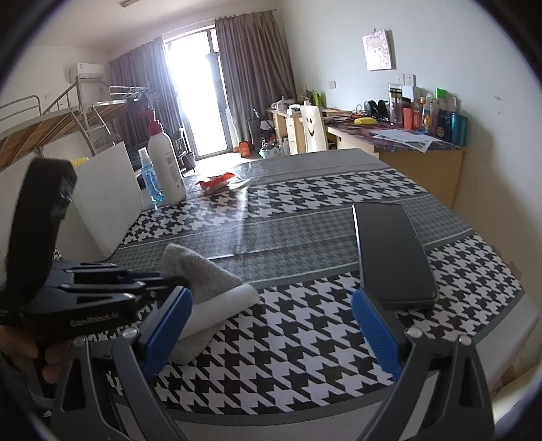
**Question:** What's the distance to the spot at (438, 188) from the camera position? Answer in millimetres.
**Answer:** Approximately 636 millimetres.

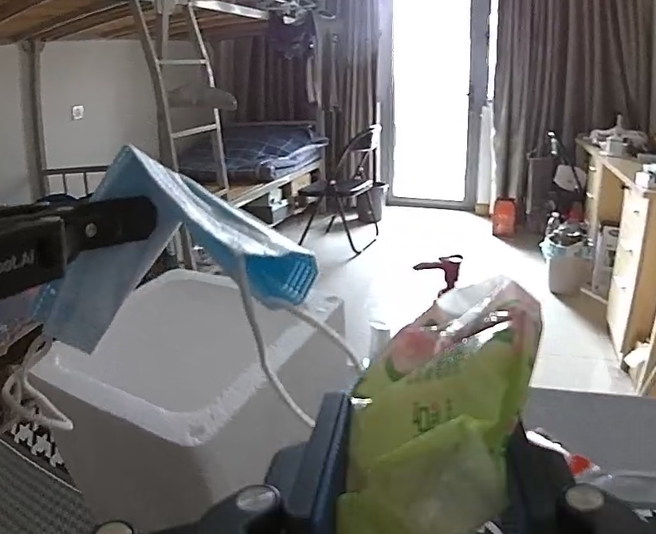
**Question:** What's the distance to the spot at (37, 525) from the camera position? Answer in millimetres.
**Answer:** Approximately 332 millimetres.

